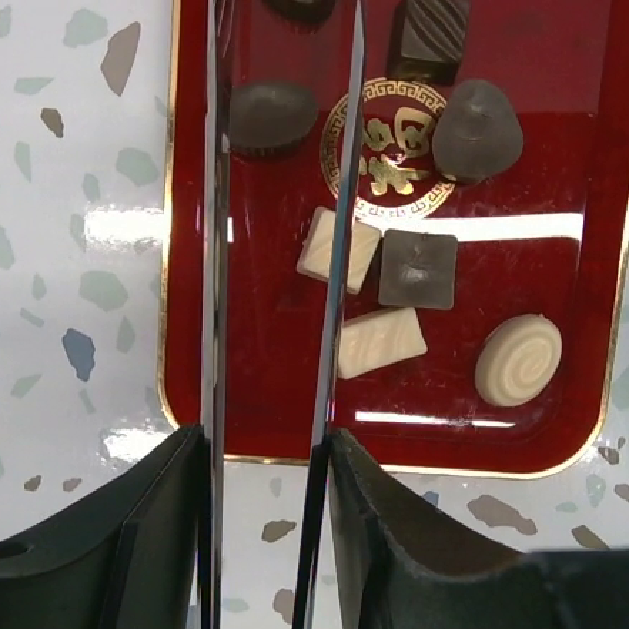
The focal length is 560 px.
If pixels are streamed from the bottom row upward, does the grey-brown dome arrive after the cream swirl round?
yes
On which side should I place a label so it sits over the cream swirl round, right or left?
right
